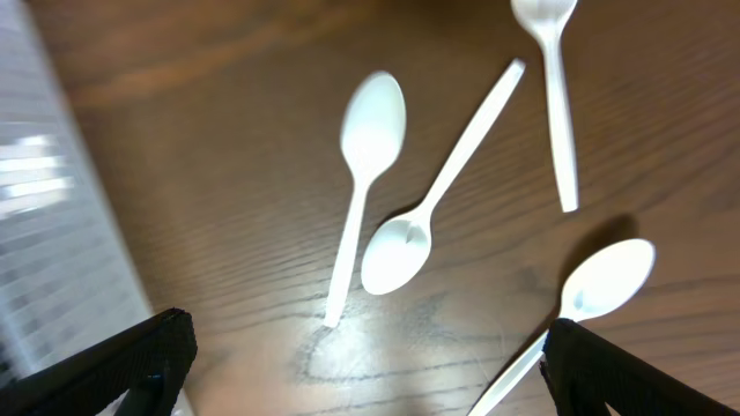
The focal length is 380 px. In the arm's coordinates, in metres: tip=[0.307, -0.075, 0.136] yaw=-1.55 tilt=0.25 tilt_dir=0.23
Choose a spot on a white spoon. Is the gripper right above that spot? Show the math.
White spoon: pixel (399, 247)
Spot straight below the gripper: (379, 217)
Offset right in the picture ≈ 0.014 m
Offset up in the picture ≈ -0.019 m
Picture right, in the arm's axes = (cos(yaw), sin(yaw)) = (cos(-1.55), sin(-1.55)) = (0.021, -1.000)
Picture up, in the arm's axes = (-sin(yaw), cos(yaw)) = (1.000, 0.021)
Move = offset right × picture right + offset up × picture up = 0.014 × (0.021, -1.000) + (-0.019) × (1.000, 0.021) = (-0.019, -0.014) m
New position = tip + move = (0.307, -0.075) + (-0.019, -0.014) = (0.288, -0.089) m
Length of the move = √((-0.019)² + (-0.014)²) = 0.024 m
Lined up (within 0.02 m)? 0.024 ≥ 0.02, so no
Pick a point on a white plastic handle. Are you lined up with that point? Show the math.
White plastic handle: pixel (489, 110)
Spot straight below the gripper: (379, 217)
Offset right in the picture ≈ 0.065 m
Offset up in the picture ≈ 0.068 m
Picture right, in the arm's axes = (cos(yaw), sin(yaw)) = (cos(-1.55), sin(-1.55)) = (0.021, -1.000)
Picture up, in the arm's axes = (-sin(yaw), cos(yaw)) = (1.000, 0.021)
Move = offset right × picture right + offset up × picture up = 0.065 × (0.021, -1.000) + 0.068 × (1.000, 0.021) = (0.069, -0.064) m
New position = tip + move = (0.307, -0.075) + (0.069, -0.064) = (0.376, -0.139) m
Length of the move = √(0.069² + (-0.064)²) = 0.094 m
Lined up (within 0.02 m)? 0.094 ≥ 0.02, so no
